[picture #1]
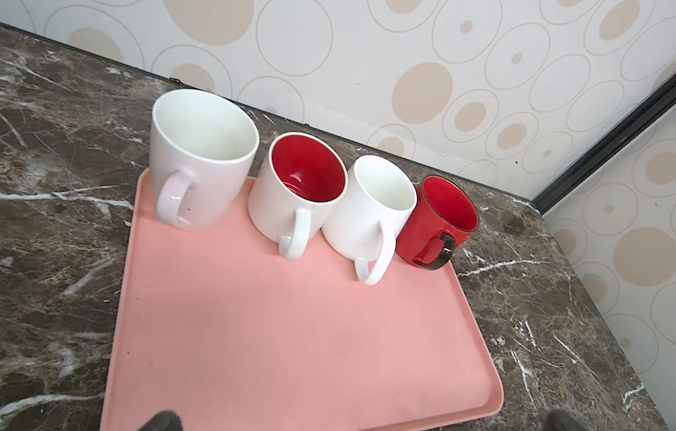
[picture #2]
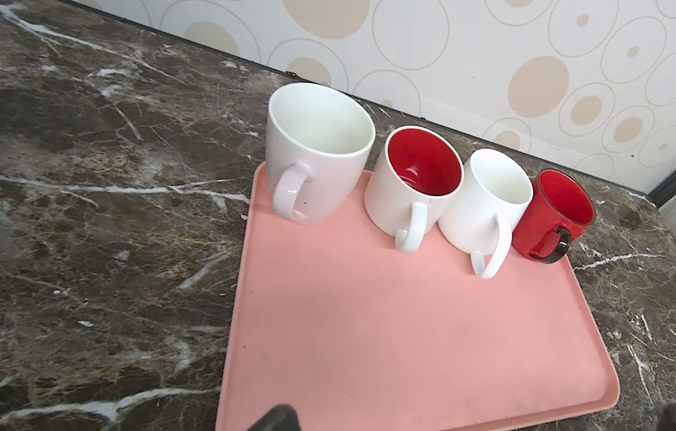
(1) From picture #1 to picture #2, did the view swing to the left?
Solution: yes
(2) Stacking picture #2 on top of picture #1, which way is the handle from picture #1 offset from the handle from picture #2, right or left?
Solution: left
